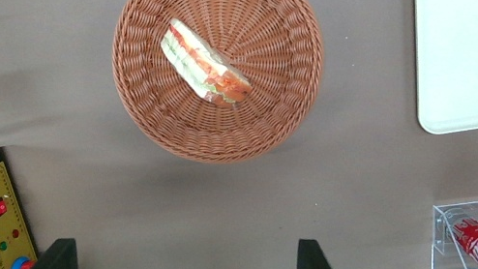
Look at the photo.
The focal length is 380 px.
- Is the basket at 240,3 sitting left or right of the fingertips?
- Right.
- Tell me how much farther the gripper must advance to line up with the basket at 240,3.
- About 40.9 centimeters.
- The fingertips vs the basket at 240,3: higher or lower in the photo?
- Lower.
